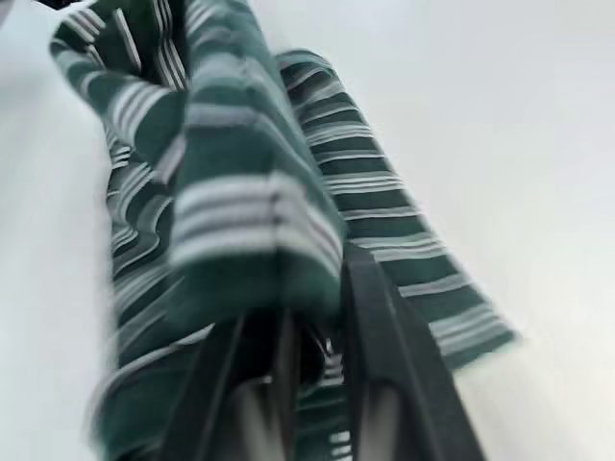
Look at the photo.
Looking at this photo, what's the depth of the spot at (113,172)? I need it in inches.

8in

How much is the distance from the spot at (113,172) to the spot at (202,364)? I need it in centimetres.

19cm

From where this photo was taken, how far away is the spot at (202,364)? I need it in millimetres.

58mm

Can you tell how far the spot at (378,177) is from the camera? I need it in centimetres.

14cm

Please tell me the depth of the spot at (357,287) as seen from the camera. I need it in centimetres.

6cm

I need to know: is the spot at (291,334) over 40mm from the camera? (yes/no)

yes

